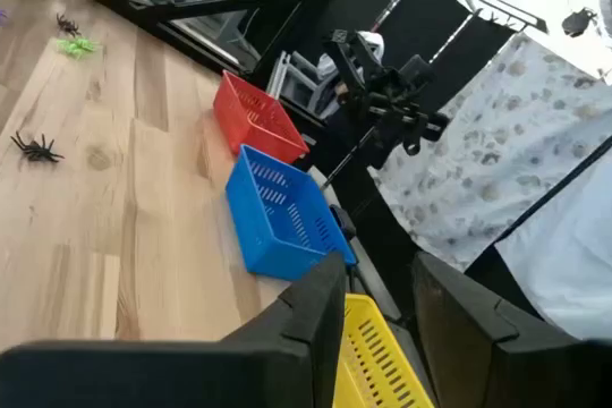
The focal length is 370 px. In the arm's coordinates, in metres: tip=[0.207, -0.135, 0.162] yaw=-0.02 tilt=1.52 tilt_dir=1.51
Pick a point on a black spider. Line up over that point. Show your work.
Black spider: pixel (35, 147)
Where the gripper would land: below the image
Offset right in the image ≈ -0.194 m
Offset up in the image ≈ 0.192 m
Image right, in the arm's axes = (cos(yaw), sin(yaw)) = (cos(-0.02), sin(-0.02)) = (1.000, -0.020)
Image up, in the arm's axes = (-sin(yaw), cos(yaw)) = (0.020, 1.000)
Move = offset right × image right + offset up × image up = -0.194 × (1.000, -0.020) + 0.192 × (0.020, 1.000) = (-0.190, 0.196) m
Goal = tip + move = (0.207, -0.135) + (-0.190, 0.196) = (0.017, 0.061) m
Length of the move = √((-0.190)² + 0.196²) = 0.273 m
Already lined up (within 0.02 m)? 0.273 ≥ 0.02, so no
